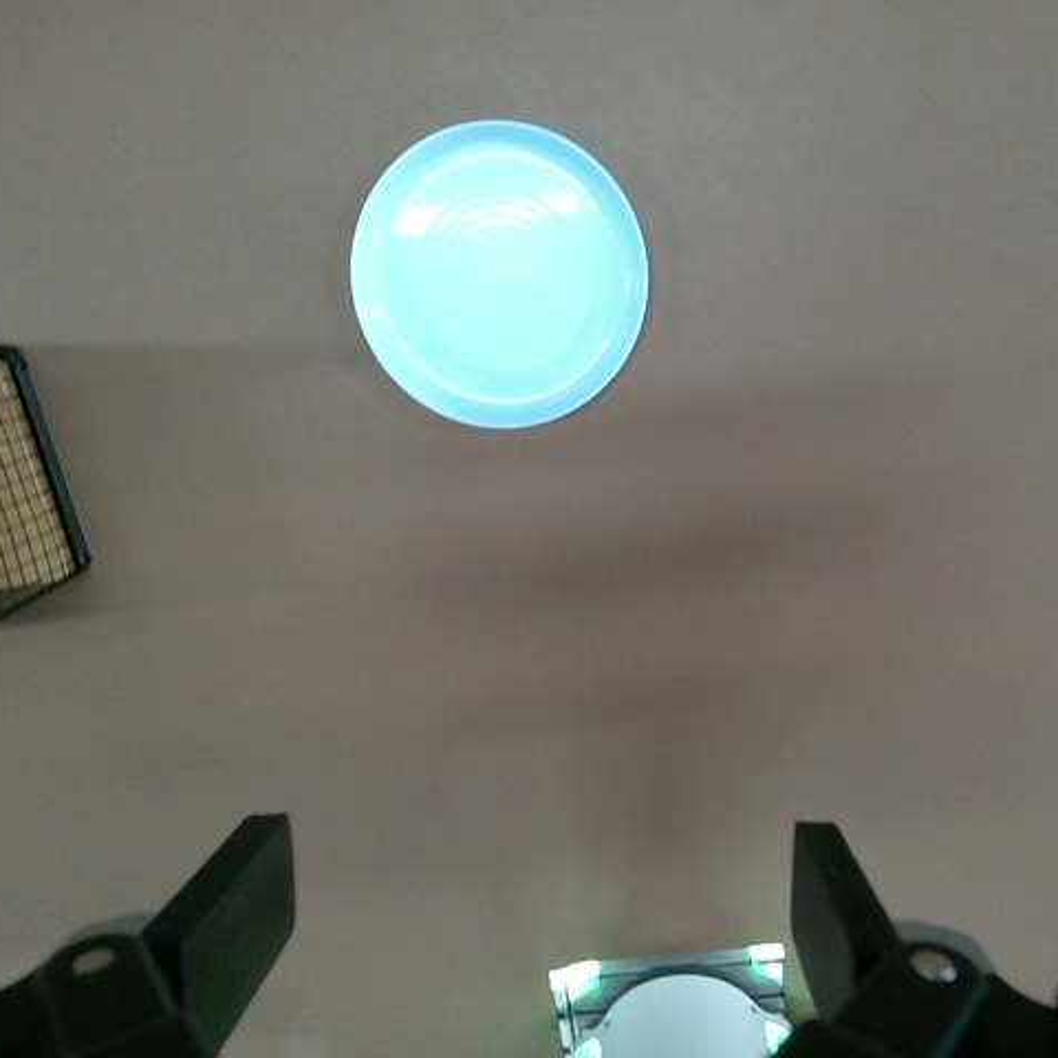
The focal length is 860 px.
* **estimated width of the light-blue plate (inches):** 7.4
